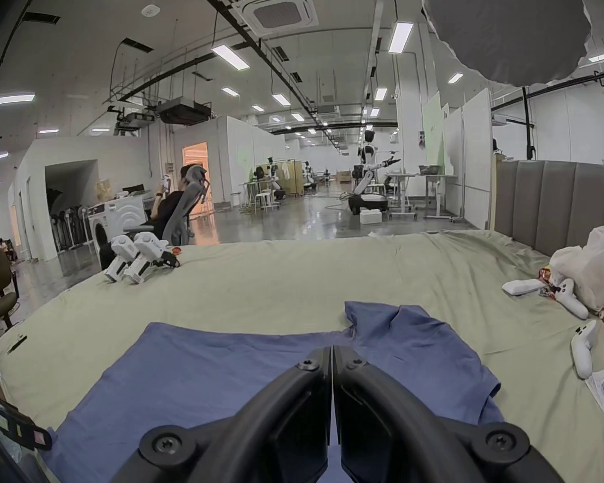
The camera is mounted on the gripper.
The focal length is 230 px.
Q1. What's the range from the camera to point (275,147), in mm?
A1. 7209 mm.

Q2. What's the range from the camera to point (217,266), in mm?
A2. 850 mm.

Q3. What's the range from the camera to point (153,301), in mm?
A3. 602 mm.

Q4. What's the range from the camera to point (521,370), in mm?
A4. 208 mm.

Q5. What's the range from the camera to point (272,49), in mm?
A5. 5127 mm.

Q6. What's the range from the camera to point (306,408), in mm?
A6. 70 mm.

